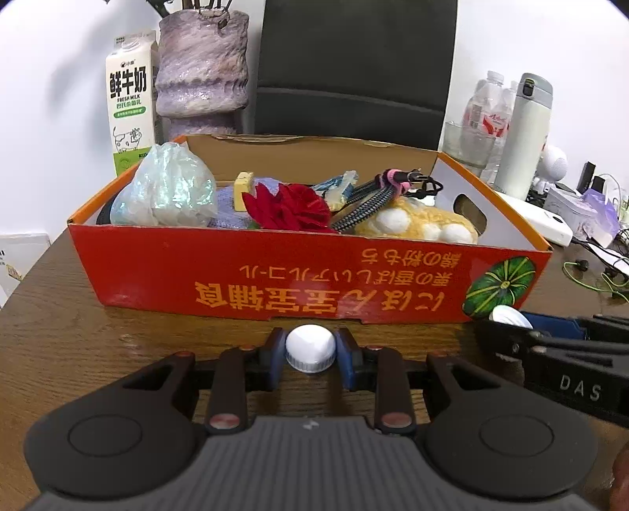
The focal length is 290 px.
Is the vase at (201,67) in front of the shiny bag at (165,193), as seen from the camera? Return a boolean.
False

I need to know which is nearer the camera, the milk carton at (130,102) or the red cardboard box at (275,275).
The red cardboard box.

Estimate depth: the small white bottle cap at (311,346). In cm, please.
14.4 centimetres.

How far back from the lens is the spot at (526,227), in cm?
18.4 centimetres.

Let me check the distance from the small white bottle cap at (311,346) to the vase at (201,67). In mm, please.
338 millimetres.

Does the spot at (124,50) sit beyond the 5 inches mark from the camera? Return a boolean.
True

